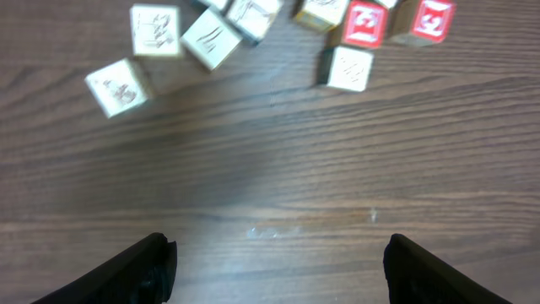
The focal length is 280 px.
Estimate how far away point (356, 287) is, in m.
0.298
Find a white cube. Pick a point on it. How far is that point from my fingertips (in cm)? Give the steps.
Where the fingertips would meet: pixel (267, 249), depth ≈ 9.5 cm
White cube: pixel (211, 39), depth ≈ 19.0 cm
Ahead = object depth - fingertip depth = 19.0 - 9.5 = 9.5 cm
Right of the fingertips ≈ -4.0 cm
Down from the fingertips ≈ -11.2 cm
Distance = √(ahead² + right² + down²) = √(9.5² + (-4.0)² + (-11.2)²) = 15.2 cm
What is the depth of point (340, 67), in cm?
20.8
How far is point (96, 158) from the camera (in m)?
0.225
